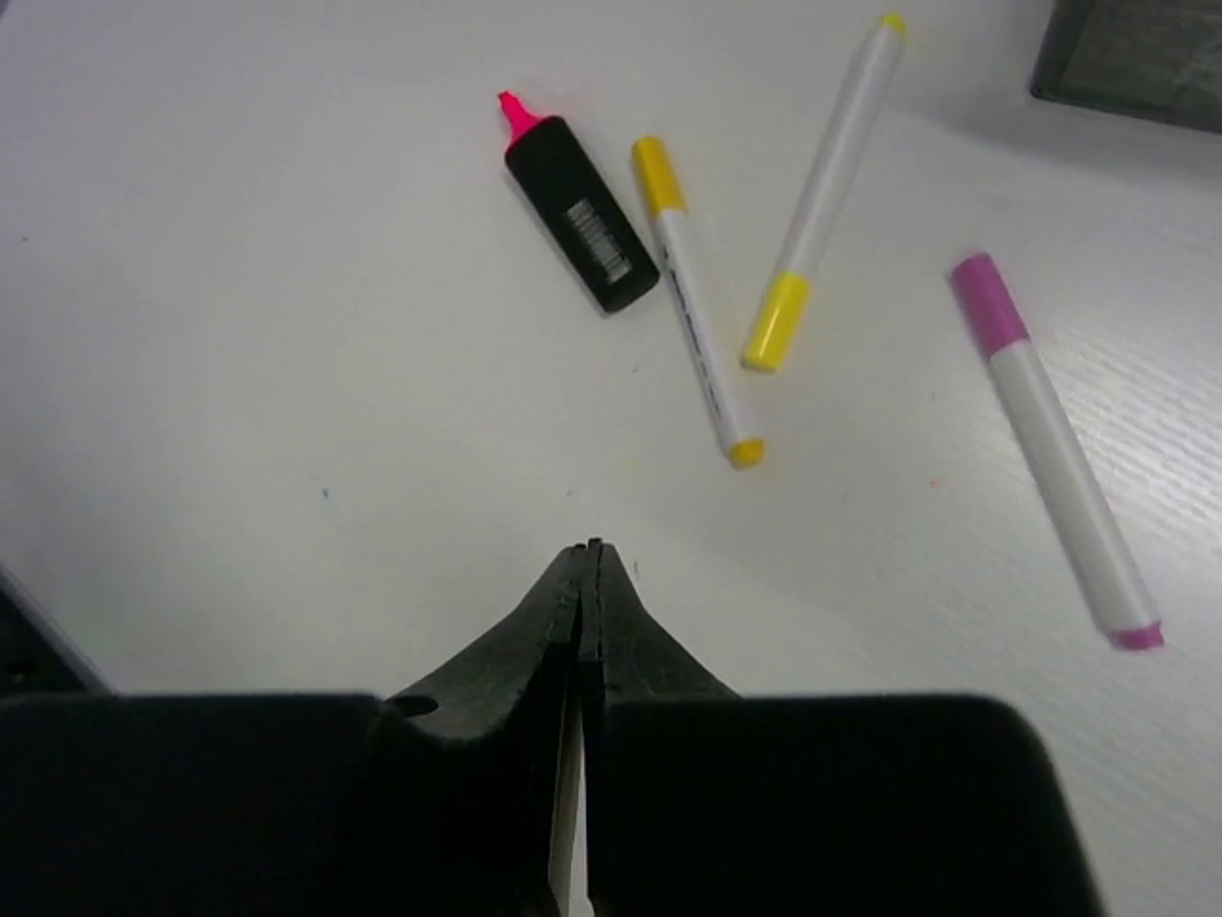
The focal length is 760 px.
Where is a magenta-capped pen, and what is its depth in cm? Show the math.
Pixel: (1117, 597)
Opposite edges: (973, 256), (1140, 650)
Size in pixels = √((1140 − 973)² + (650 − 256)²) = 428 px
Physical size ≈ 12.3 cm
Depth = focal length × physical size ÷ size in pixels = 760 × 12.3 ÷ 428 = 21.8 cm
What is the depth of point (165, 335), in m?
0.338
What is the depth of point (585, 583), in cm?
11.8
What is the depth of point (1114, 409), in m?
0.219
